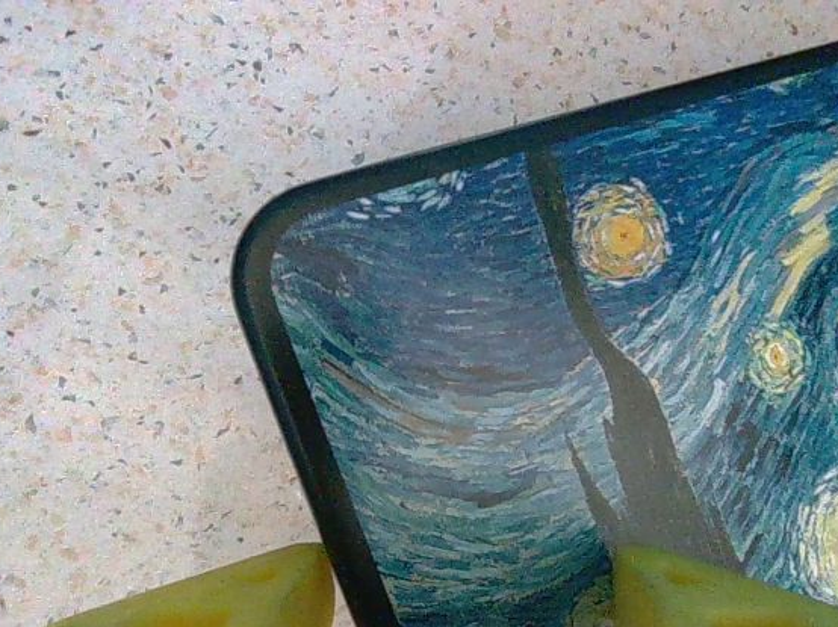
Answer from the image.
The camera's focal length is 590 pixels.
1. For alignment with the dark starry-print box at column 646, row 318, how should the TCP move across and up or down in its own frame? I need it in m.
0.029 m right, then 0.035 m up
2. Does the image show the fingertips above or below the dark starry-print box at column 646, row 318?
below
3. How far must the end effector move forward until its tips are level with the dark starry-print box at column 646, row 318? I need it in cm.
about 2.2 cm
